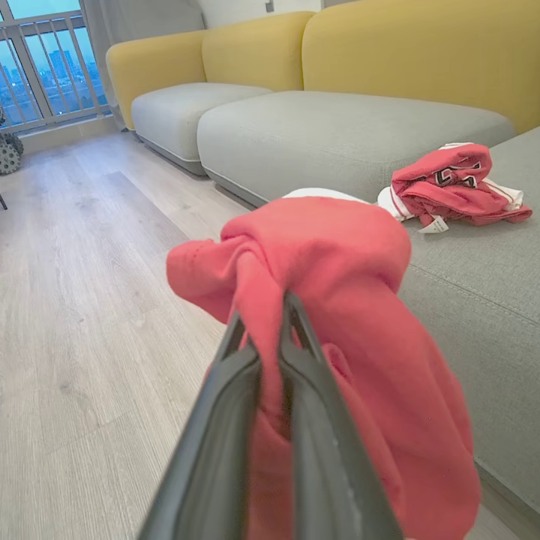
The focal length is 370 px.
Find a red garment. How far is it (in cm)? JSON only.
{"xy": [440, 188], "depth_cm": 47.2}
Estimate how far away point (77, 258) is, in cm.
134.5
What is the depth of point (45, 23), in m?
2.96
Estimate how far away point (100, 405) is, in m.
0.77
